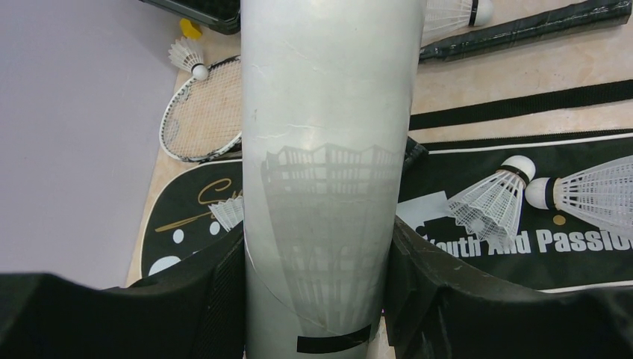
Going by depth from the camera, is the point at x=428, y=206 the nearer one relative to the point at x=281, y=336? Reply YES or NO.
Answer: NO.
Find out if the point at x=296, y=93 is farther than 0.2 m from the camera
Reply YES or NO.
Answer: NO.
What distance separates the point at x=57, y=85 from the camera? Answer in a sentence.
Answer: The camera's distance to the point at x=57, y=85 comes out to 0.481 m.
Please tell me the depth of the point at x=182, y=336 as seen from the camera. Answer in a sentence.
Answer: The camera's distance to the point at x=182, y=336 comes out to 0.064 m.
How far does the camera sit from the point at x=169, y=337? Answer in a sentence.
Answer: The image puts the point at x=169, y=337 at a depth of 0.060 m.
What's the camera's distance to the point at x=476, y=161? Answer in a sentence.
Answer: The point at x=476, y=161 sits 0.311 m from the camera.
